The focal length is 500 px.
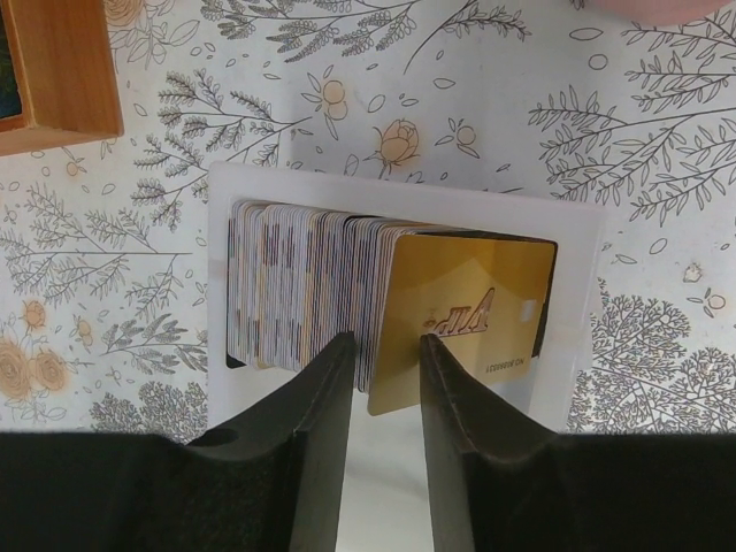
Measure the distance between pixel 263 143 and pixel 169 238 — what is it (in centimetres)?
8.1

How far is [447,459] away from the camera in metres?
0.077

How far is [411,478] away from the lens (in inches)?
9.59

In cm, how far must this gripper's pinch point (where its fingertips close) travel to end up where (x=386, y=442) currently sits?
11.5

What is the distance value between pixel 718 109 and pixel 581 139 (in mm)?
46

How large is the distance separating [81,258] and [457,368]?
27.8cm

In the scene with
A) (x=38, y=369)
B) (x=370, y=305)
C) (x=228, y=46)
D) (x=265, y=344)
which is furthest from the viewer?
(x=38, y=369)

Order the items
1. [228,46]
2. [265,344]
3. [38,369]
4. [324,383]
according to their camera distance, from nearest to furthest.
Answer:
[324,383]
[265,344]
[228,46]
[38,369]

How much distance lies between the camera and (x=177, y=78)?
0.255m

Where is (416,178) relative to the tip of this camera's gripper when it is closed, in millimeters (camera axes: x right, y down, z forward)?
(15, -63, 67)

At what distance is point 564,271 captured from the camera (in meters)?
0.158

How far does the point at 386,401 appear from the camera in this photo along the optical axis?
14.4 centimetres

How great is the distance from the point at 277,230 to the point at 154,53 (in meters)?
0.167

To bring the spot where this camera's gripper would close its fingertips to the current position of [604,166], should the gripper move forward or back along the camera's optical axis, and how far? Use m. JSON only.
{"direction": "forward", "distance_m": 0.035}

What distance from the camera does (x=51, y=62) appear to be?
9.40 inches

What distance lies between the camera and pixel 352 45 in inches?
8.47

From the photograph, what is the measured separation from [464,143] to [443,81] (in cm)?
2.7

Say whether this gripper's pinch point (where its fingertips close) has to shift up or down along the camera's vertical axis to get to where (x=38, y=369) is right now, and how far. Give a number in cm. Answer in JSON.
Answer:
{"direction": "down", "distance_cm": 4.4}

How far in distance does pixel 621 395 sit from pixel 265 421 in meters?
0.168

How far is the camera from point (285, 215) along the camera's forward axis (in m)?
0.149

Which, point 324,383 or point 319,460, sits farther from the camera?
point 324,383

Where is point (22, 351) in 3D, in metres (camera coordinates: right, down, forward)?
(-0.236, 0.052, 0.348)

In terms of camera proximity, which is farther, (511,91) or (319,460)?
(511,91)

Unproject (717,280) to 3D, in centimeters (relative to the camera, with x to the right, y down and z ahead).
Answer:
(13.0, 0.2, 17.5)

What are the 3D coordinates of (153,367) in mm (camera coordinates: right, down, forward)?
(-127, 55, 300)

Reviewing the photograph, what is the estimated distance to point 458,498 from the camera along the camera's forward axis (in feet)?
0.215
